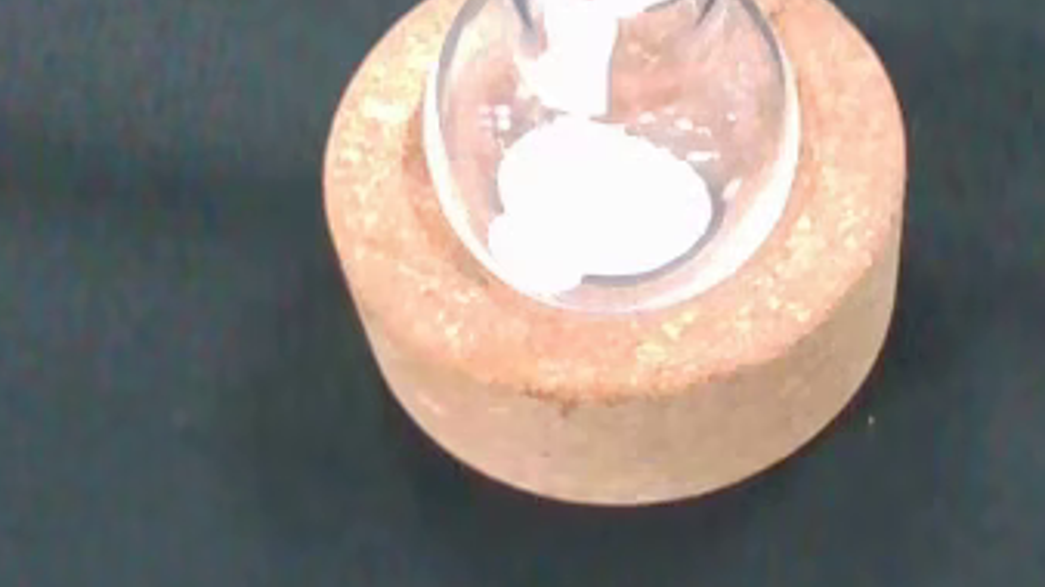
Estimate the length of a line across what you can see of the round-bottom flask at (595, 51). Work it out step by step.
Real size ≈ 4.5 cm
Opposite edges: (449, 34), (790, 74)
Apparent size = √((790 - 449)² + (74 - 34)²) = 343 px
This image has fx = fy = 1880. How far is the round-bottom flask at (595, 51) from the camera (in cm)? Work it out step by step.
Distance = focal length × real size / apparent size = 1880 × 4.5 / 343 = 24.7 cm
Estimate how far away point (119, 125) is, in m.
0.299
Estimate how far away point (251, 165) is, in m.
0.294
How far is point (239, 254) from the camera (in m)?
0.287
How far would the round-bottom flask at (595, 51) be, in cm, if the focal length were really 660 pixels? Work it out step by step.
Distance = focal length × real size / apparent size = 660 × 4.5 / 343 = 8.7 cm
